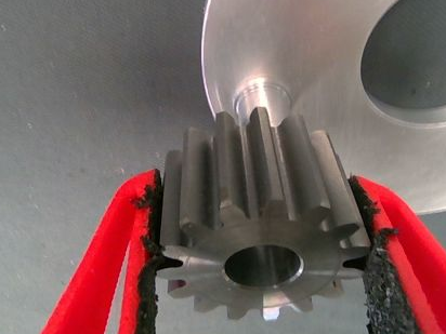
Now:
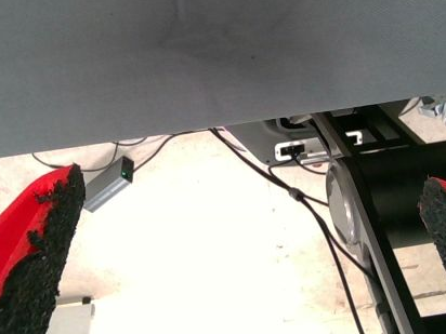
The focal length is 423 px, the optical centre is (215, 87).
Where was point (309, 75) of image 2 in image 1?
out of view
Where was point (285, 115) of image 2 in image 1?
out of view
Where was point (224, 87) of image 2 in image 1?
out of view
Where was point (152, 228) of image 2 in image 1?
hidden
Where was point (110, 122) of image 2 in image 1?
out of view
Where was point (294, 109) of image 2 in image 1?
out of view
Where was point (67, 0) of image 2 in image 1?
out of view
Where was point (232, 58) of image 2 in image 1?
out of view
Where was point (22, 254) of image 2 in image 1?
on the gripper
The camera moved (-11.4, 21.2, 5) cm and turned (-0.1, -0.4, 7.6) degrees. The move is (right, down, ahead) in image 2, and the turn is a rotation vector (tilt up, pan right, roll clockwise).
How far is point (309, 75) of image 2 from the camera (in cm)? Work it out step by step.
Same point in image 1: out of view, so can't triangulate
Depth ≈ 21.4 cm
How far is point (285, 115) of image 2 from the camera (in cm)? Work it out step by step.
Same point in image 1: out of view, so can't triangulate
Depth ≈ 22.8 cm
